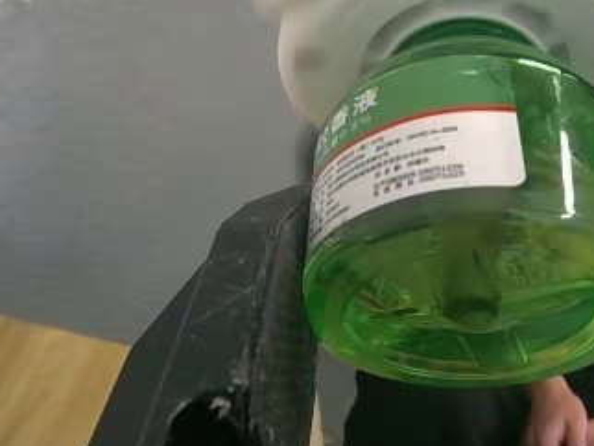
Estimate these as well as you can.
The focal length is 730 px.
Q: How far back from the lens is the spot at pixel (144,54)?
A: 653 mm.
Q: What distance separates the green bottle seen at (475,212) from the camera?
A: The depth is 73 mm.
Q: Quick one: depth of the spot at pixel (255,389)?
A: It's roughly 67 mm from the lens.
